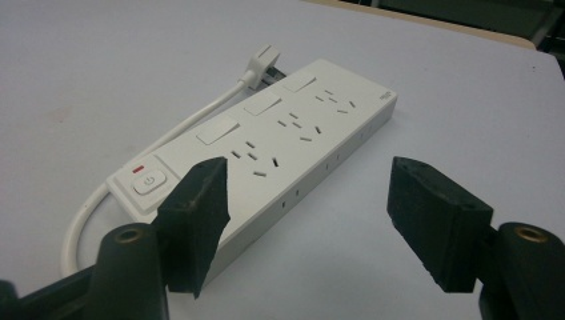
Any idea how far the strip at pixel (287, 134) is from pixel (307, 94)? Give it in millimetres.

The distance is about 52mm.

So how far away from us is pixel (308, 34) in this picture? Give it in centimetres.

The camera is 37.4cm from pixel (308, 34).

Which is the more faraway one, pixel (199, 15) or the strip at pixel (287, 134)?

Pixel (199, 15) lies farther out.

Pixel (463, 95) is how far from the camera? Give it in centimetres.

That's 28.8cm.

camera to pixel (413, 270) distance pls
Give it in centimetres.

Somewhere near 16.7cm.

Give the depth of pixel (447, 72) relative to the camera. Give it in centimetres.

Estimated at 31.7cm.

